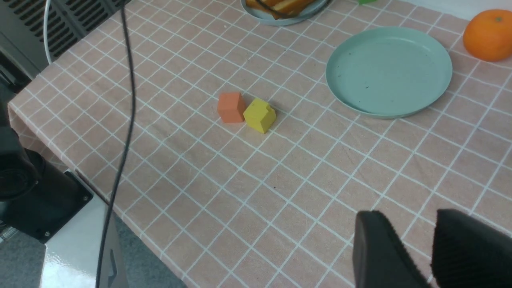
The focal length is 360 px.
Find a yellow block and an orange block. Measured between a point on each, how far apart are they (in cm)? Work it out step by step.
Yellow block: pixel (260, 117), depth: about 55.2 cm
Orange block: pixel (230, 108), depth: about 57.3 cm
Gap across the image: about 5.1 cm
Depth gap = 57.3 - 55.2 = 2.1 cm
Total distance = sqrt(gap across the image^2 + depth gap^2) = sqrt(5.1^2 + 2.1^2) = 5.5 cm
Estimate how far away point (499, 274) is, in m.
0.081
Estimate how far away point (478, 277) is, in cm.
8.7
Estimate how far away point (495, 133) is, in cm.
49.2
